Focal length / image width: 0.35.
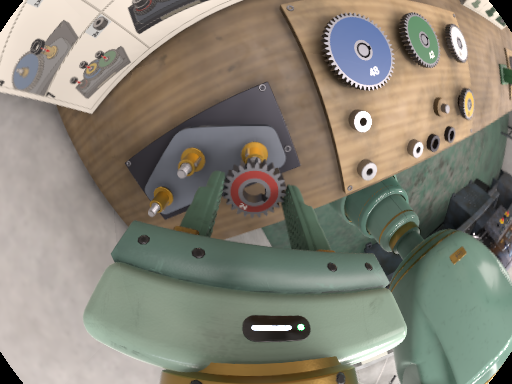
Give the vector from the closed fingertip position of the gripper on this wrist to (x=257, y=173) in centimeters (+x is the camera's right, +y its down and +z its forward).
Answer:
(0.2, -1.1, -1.5)

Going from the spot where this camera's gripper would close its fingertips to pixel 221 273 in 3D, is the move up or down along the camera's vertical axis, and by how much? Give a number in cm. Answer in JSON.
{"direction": "down", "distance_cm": 2.8}

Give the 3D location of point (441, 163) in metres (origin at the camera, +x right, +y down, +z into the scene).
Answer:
(1.882, -0.289, 1.136)

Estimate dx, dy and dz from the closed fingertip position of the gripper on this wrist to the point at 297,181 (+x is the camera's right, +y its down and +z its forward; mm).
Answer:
(62, -12, 108)

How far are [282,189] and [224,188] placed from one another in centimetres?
4.7

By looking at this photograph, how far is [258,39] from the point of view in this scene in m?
0.162

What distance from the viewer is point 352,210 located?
63.6cm

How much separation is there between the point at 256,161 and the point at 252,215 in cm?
4.9

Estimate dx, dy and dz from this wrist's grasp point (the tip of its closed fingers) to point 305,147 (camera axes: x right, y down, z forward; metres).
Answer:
(0.068, -0.057, 0.082)

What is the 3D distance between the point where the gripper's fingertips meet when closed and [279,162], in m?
0.075

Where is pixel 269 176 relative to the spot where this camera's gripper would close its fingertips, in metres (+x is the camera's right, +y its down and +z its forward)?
(0.012, -0.009, -0.013)

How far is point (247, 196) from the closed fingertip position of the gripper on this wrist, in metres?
0.010

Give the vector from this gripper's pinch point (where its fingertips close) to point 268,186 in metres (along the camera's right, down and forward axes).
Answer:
(0.011, -0.001, -0.009)

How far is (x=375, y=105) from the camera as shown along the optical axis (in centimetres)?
18.9

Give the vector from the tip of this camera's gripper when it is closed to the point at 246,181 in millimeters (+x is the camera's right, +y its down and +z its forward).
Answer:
(-6, -5, -11)

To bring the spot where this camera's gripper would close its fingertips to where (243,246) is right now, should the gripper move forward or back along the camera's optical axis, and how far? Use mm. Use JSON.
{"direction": "back", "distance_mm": 88}

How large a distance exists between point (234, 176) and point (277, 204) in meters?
0.044

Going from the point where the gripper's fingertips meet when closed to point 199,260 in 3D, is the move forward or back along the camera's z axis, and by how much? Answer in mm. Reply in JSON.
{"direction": "back", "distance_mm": 99}

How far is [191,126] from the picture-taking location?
0.200 meters

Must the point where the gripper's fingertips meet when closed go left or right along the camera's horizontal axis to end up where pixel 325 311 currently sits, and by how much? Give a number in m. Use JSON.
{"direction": "right", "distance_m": 0.023}
